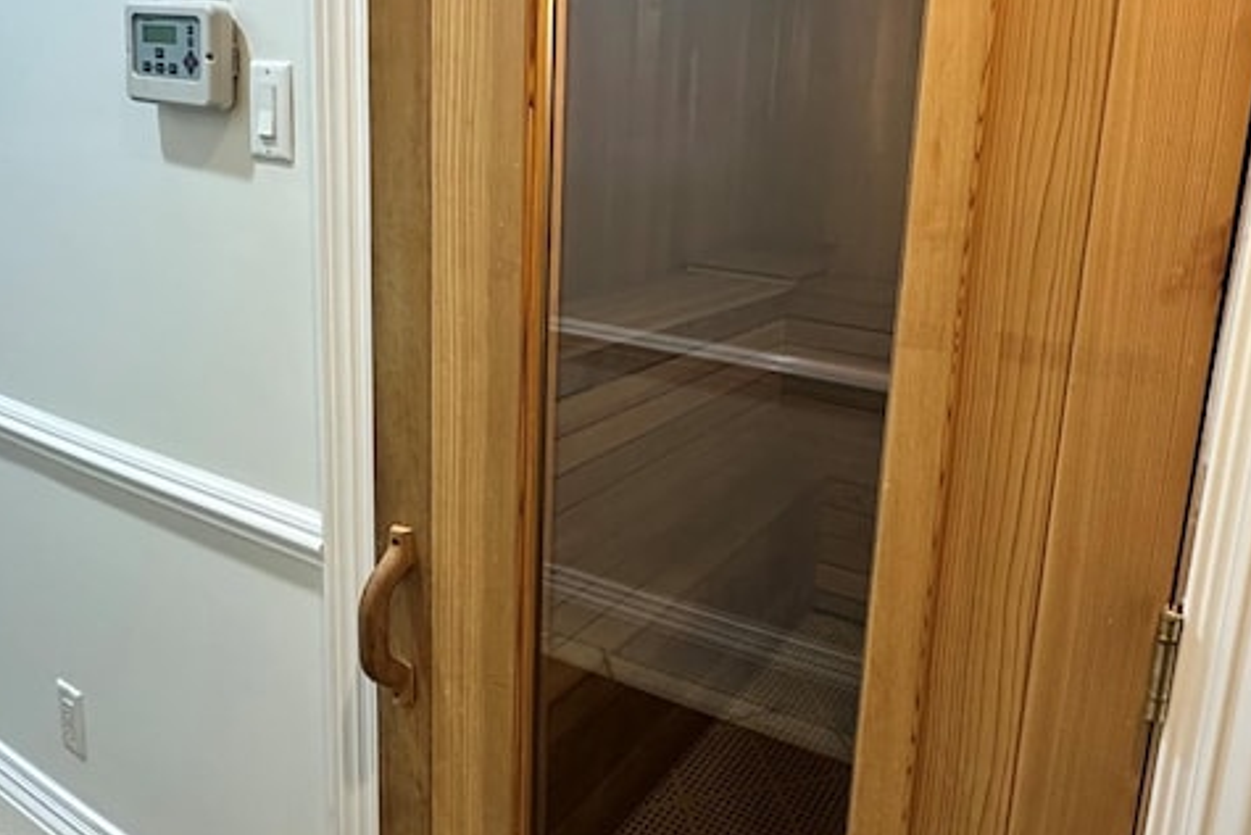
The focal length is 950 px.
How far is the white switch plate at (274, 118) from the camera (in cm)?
118.6
